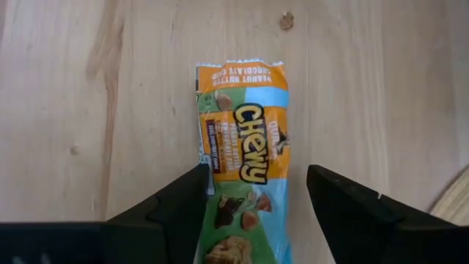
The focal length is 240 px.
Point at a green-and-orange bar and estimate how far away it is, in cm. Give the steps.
Pixel: (242, 186)
Edges: (200, 161), (289, 161)
Size in pixels = 289 - 200 = 89 px
True size ≈ 3.4 cm
Depth = focal length * true size / size in pixels = 240 * 3.4 / 89 = 9.2 cm
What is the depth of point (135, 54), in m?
0.108
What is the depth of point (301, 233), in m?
0.115
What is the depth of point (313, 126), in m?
0.121
